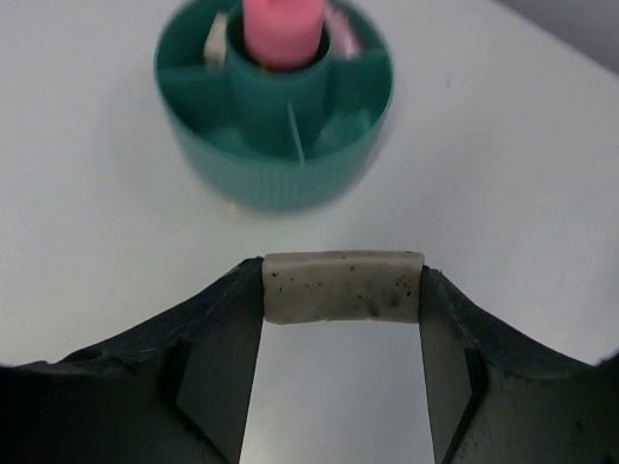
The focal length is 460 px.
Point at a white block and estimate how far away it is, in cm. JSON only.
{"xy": [343, 286], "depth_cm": 14.3}
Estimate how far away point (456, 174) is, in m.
0.391
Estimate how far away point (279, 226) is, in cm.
34.9
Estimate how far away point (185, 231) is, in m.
0.335
